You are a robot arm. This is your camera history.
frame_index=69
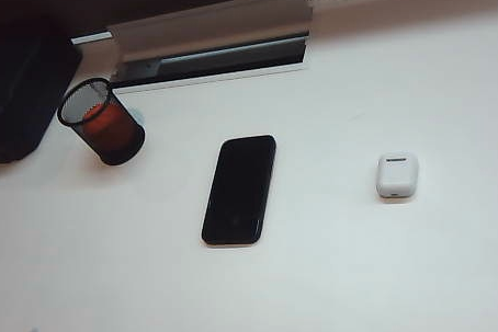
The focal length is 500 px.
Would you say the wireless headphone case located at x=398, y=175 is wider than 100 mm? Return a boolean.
false

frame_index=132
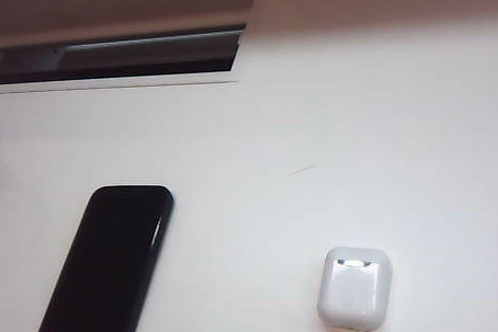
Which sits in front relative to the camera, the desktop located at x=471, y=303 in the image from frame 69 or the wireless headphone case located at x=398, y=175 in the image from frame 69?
It's the desktop.

